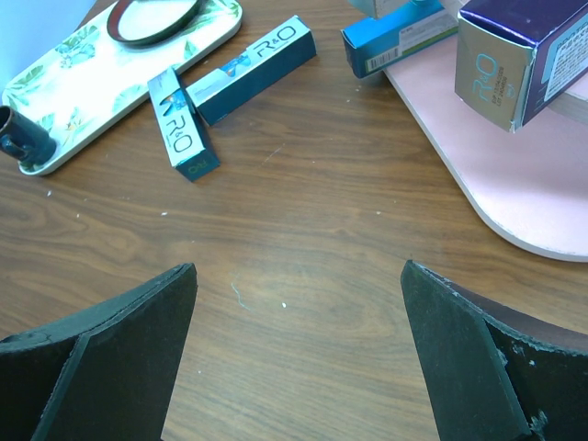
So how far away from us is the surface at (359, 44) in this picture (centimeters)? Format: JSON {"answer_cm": 39.4}
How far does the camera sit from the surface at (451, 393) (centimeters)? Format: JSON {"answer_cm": 10.1}
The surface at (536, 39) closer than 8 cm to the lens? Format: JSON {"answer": false}
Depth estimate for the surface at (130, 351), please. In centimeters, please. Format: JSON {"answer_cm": 9.3}
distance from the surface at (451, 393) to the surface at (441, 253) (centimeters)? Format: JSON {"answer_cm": 27.0}
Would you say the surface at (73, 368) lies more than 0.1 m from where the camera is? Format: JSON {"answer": false}
